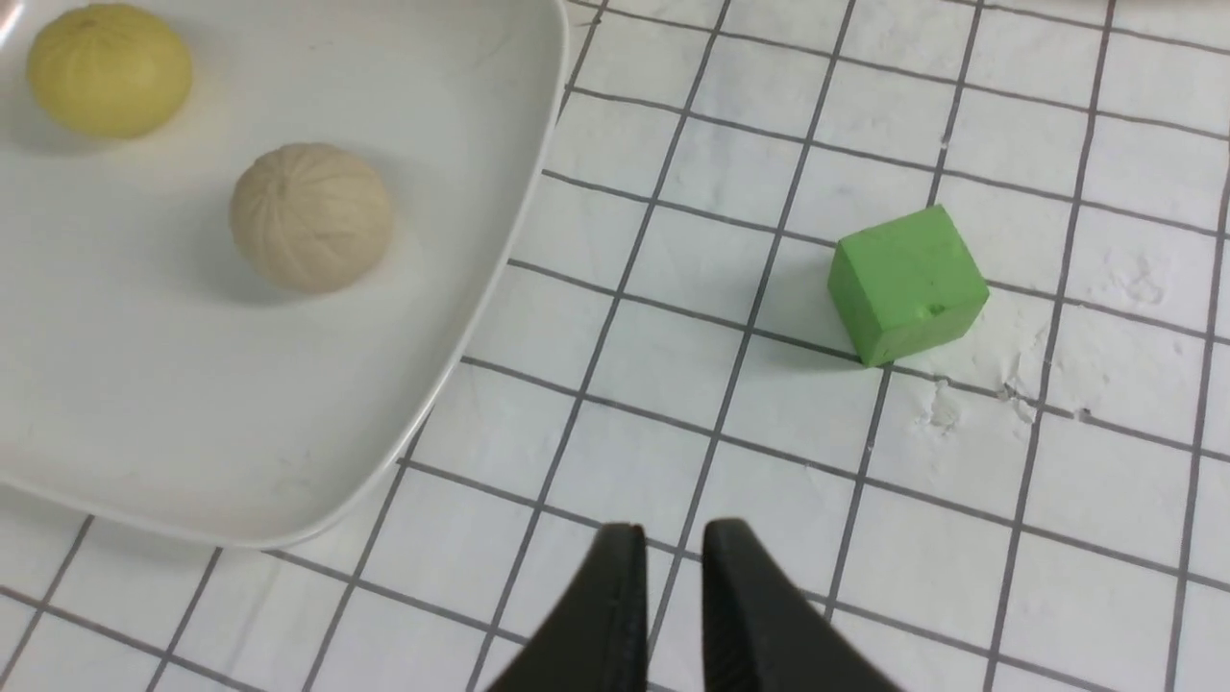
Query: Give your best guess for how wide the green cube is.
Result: approximately 47 mm
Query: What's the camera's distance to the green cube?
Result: approximately 265 mm
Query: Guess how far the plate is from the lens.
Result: approximately 295 mm
